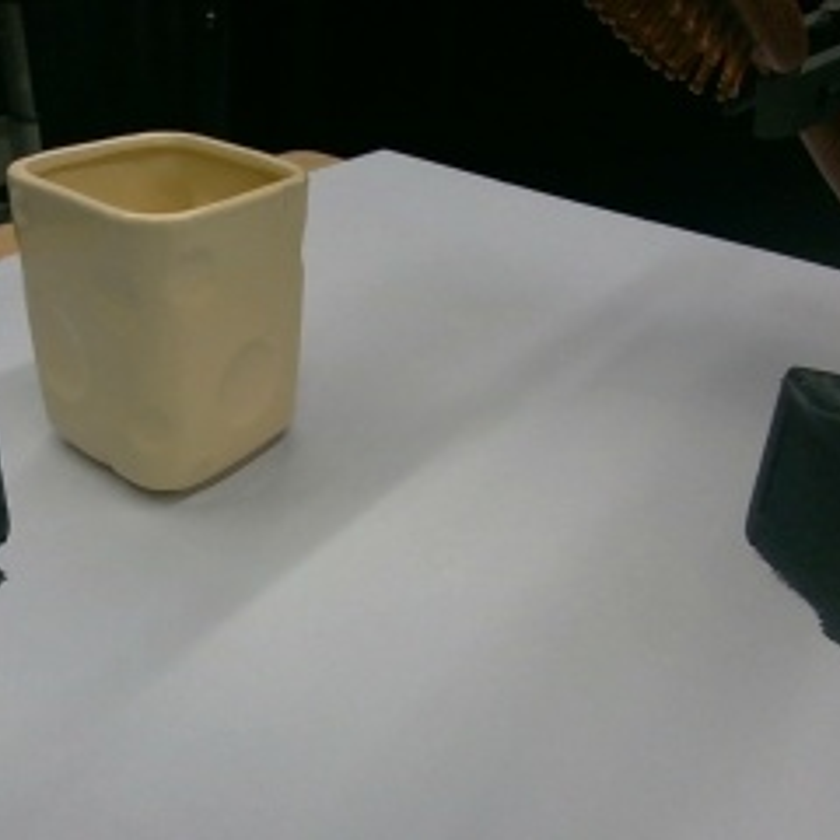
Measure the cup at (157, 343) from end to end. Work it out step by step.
True size ≈ 13.7 cm
Endpoints: (157, 134), (157, 488)
Size in the image = 488 − 134 = 354 px
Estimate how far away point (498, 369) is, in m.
0.385
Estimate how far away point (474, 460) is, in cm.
32.0
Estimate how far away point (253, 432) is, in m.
0.294
